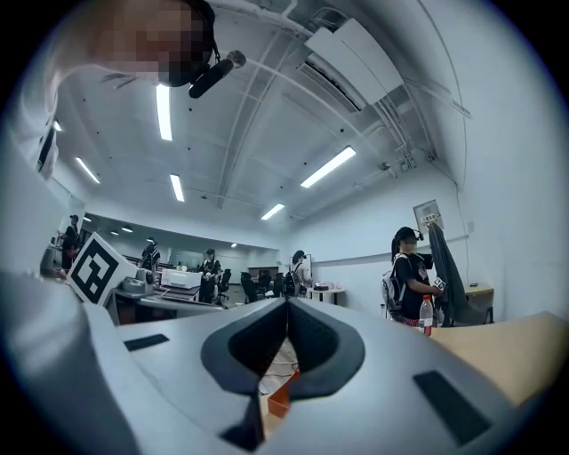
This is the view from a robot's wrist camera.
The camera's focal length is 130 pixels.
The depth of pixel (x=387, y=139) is 1819 mm.
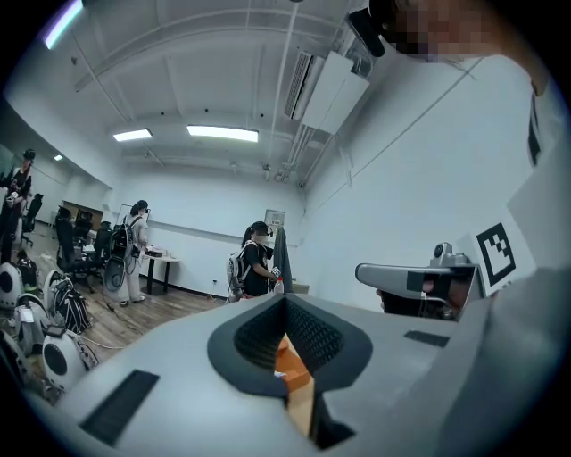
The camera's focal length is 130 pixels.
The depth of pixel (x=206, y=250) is 2768 mm.
